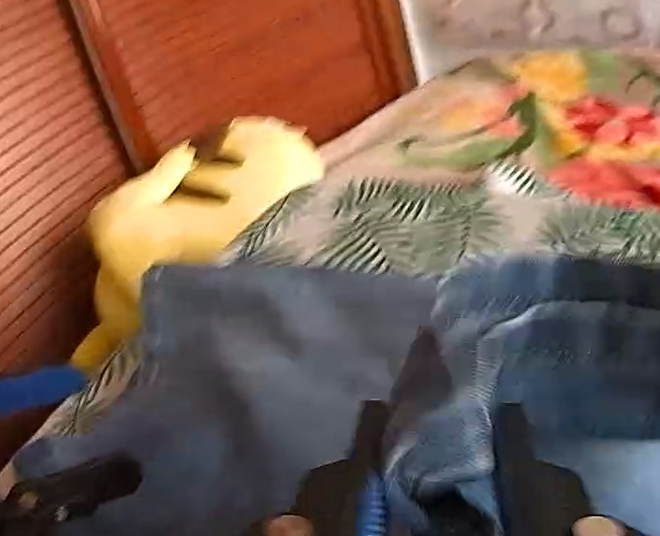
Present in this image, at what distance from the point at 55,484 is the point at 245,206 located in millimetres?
609

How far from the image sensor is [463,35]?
2.128 metres

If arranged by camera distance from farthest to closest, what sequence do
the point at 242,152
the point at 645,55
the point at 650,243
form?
the point at 645,55 > the point at 242,152 > the point at 650,243

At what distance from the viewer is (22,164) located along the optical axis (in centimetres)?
77.0

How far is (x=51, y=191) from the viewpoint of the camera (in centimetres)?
81.6

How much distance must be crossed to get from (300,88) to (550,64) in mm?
575

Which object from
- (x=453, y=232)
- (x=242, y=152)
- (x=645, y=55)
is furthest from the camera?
(x=645, y=55)

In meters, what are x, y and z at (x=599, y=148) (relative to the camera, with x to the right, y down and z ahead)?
(0.483, -0.222, 0.969)

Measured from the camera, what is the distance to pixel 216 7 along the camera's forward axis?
963mm

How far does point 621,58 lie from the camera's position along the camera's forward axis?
3.880ft

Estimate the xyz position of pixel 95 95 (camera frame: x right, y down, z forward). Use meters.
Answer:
(-0.375, -0.264, 0.841)

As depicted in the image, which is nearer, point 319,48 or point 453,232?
point 453,232

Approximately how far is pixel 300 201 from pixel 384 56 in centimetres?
94.1

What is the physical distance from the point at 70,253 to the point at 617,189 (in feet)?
2.848

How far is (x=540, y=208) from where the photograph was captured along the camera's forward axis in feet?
1.398

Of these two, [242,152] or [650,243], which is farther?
[242,152]

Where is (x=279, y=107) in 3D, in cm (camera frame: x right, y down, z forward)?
(-10.6, -31.5, 112.9)

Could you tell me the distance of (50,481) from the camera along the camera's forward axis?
0.184 metres

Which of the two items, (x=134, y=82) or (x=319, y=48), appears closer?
(x=134, y=82)

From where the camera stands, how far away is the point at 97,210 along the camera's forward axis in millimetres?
699

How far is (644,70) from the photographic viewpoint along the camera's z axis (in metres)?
1.132

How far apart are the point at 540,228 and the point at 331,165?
26.30 inches

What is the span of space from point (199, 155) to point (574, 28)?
5.358ft
